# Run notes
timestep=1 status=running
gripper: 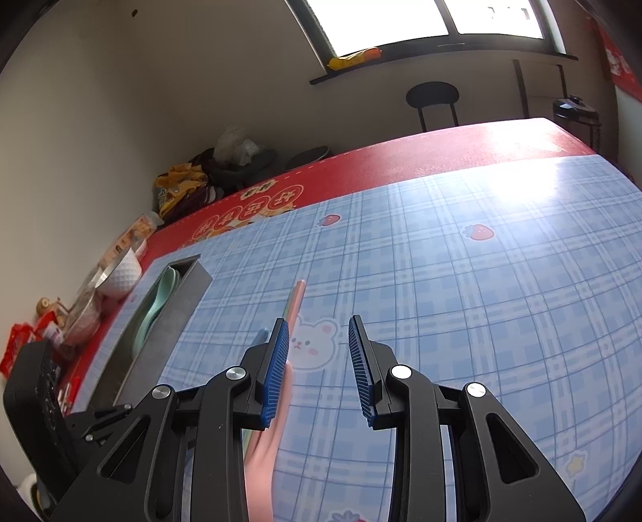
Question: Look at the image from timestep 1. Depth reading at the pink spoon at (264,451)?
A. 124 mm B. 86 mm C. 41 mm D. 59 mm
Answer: A. 124 mm

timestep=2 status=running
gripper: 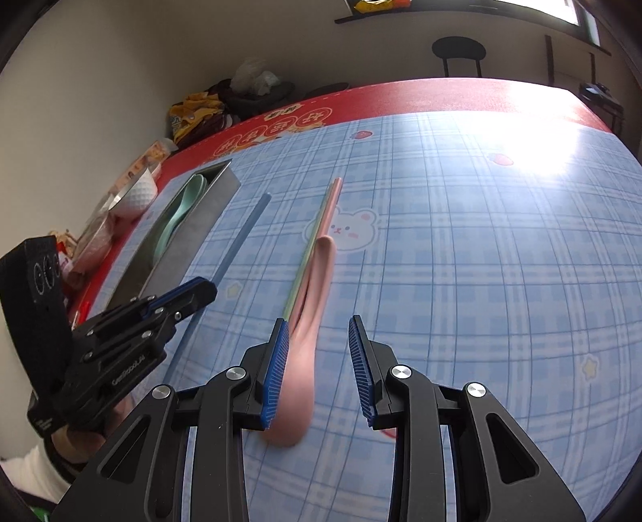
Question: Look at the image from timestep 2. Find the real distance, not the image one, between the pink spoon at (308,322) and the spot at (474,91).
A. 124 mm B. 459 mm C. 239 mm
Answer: B. 459 mm

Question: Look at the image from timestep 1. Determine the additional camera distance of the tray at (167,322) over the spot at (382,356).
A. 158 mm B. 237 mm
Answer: A. 158 mm

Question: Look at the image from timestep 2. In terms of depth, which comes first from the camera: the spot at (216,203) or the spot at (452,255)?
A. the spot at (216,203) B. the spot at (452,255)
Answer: B. the spot at (452,255)

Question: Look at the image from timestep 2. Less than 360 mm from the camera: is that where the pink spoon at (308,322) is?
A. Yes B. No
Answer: A. Yes

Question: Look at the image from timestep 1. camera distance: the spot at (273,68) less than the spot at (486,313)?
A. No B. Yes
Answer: A. No

